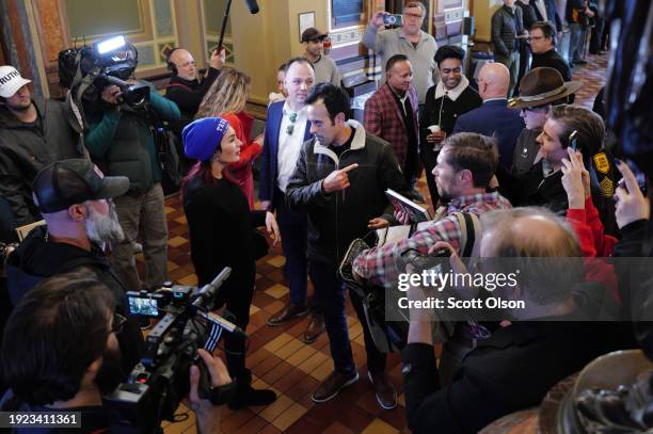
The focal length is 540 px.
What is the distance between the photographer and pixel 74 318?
1158 mm

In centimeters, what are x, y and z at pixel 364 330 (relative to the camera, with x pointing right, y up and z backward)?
(17, -52, -249)

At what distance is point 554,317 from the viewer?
1158mm

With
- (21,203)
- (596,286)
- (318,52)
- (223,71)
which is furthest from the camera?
(318,52)

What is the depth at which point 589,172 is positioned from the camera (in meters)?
2.10

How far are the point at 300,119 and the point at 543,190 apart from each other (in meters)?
1.37

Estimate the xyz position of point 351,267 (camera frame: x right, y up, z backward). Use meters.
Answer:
(0.09, -0.17, -1.87)

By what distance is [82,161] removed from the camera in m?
1.90

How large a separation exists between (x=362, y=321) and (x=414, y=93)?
76.8 inches

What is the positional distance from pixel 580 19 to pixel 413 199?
27.2 feet

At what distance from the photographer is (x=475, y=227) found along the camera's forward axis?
61.4 inches

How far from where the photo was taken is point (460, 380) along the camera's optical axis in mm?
1213

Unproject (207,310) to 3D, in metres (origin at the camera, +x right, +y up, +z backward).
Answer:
(-0.31, -0.25, -1.42)

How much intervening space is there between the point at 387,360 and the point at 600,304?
68.7 inches

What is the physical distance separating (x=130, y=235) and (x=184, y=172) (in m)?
1.74

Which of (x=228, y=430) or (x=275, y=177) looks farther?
(x=275, y=177)

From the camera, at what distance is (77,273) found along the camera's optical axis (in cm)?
133

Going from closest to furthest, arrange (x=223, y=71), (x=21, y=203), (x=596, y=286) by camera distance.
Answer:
(x=596, y=286) → (x=21, y=203) → (x=223, y=71)

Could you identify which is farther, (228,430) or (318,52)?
(318,52)

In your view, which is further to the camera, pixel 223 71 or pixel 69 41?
pixel 69 41

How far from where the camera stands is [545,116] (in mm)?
2586

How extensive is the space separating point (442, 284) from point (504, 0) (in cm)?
651

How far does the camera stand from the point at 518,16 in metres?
6.96
